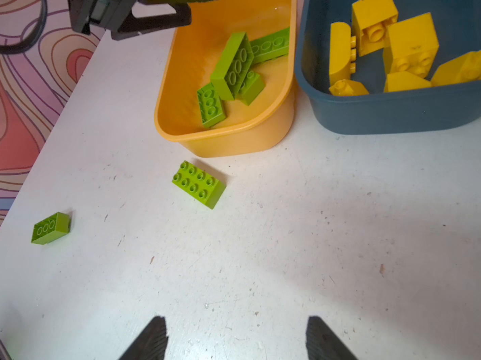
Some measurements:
Input: Moving right, would the gripper be retreating from the dark blue container at pixel [371, 112]?
Output: no
Input: The yellow lego at pixel [465, 68] doesn't move. Which way, right or left, does the dark blue container at pixel [371, 112] need to travel in the image to reach it?
Output: right
Input: Would moving the gripper ahead by 8.9cm carry its fingertips past the yellow lego at pixel [465, 68]?
Output: no
